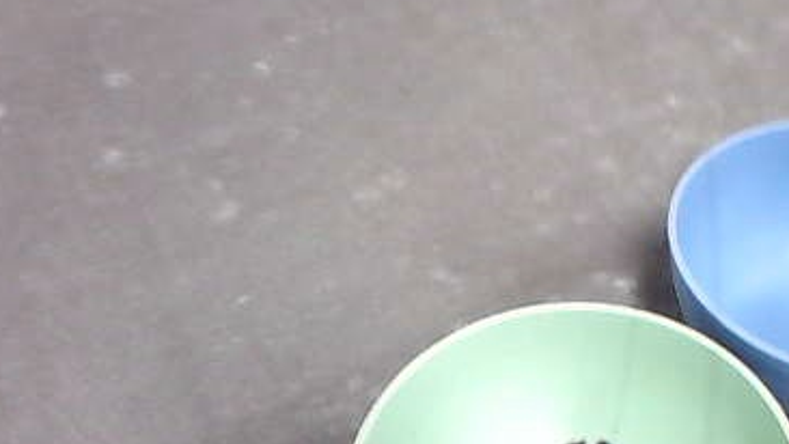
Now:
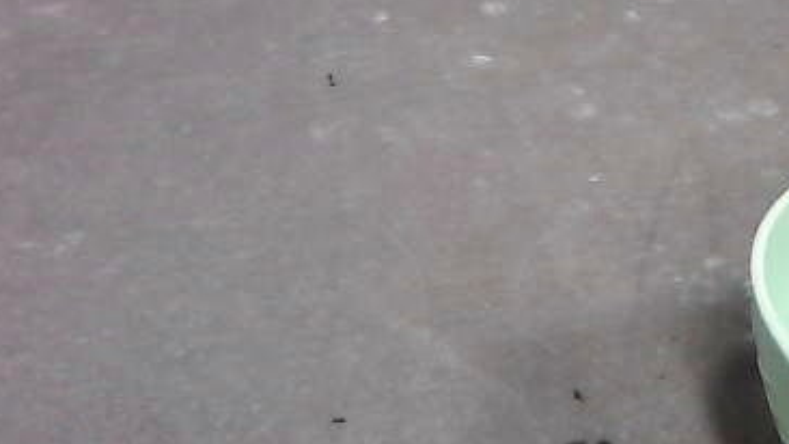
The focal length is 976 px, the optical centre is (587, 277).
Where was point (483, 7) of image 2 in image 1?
[107, 81]
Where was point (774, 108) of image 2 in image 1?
[404, 177]
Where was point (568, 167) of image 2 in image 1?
[217, 290]
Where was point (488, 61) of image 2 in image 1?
[121, 160]
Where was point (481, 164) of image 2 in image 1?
[133, 305]
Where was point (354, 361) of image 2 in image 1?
out of view
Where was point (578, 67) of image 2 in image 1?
[214, 154]
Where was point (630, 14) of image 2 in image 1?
[259, 66]
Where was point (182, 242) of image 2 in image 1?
out of view
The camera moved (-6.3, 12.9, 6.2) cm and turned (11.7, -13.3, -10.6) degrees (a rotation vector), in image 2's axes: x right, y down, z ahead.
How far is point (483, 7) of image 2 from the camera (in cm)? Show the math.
In image 1: (107, 81)
Lens distortion: small
Corrected for the turn = (107, 81) rotated by (-11.7, 13.3, 10.6) degrees = (393, 233)
Disparity in y = 233 - 7 = 226 px
Pixels from centre = 233 - 277 = -44 px
Depth = (focal length × move down - pixels from centre × move ahead) / disparity = (976 × 12.9 - (-44) × 6.2) / 226 = (12590.4 - (-272.8)) / 226 = 12863.2 / 226 = 56.9 cm
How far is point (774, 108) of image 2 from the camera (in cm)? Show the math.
In image 1: (404, 177)
Lens distortion: small
Corrected for the turn = (404, 177) rotated by (-11.7, 13.3, 10.6) degrees = (635, 366)
Disparity in y = 366 - 108 = 258 px
Pixels from centre = 366 - 277 = 89 px
Depth = (focal length × move down - pixels from centre × move ahead) / disparity = (976 × 12.9 - 89 × 6.2) / 258 = (12590.4 - 551.8) / 258 = 12038.6 / 258 = 46.7 cm
